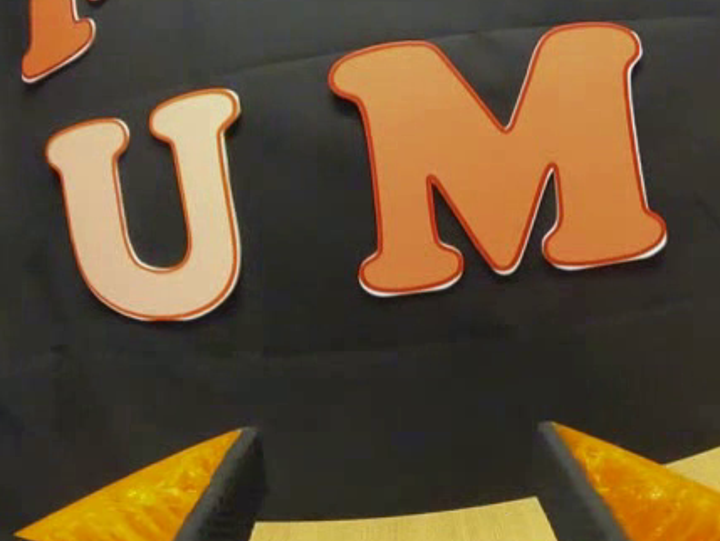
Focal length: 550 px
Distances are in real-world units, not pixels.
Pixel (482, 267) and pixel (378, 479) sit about 354 mm from each other.
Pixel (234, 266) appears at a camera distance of 651 mm.
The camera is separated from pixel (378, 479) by 682 mm.
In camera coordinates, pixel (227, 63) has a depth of 625 mm.
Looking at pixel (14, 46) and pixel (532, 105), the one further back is pixel (14, 46).
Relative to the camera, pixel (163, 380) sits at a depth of 682 mm.
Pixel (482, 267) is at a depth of 620 mm.
